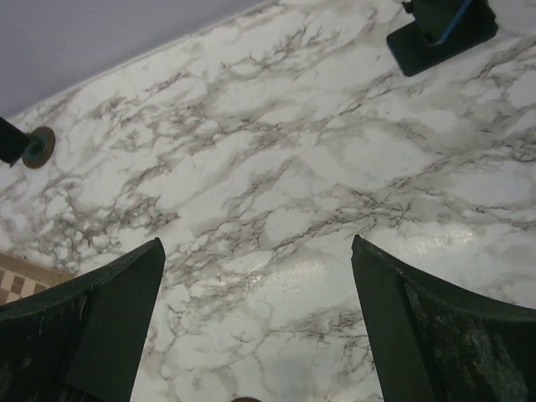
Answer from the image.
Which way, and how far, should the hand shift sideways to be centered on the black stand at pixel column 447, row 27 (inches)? Right by 7.8 in.
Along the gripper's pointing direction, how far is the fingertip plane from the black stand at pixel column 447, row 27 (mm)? 284 mm.
